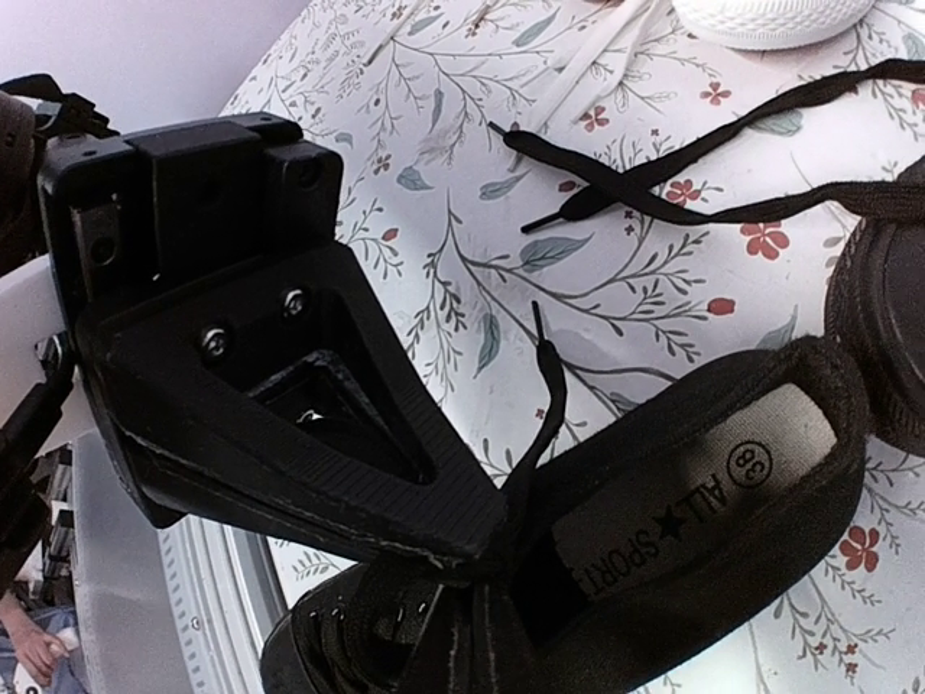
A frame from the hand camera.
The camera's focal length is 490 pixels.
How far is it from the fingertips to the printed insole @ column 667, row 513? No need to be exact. 6 cm.
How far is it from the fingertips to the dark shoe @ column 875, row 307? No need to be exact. 11 cm.
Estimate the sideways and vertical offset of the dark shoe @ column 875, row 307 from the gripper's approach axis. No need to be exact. Right 9 cm, up 6 cm.
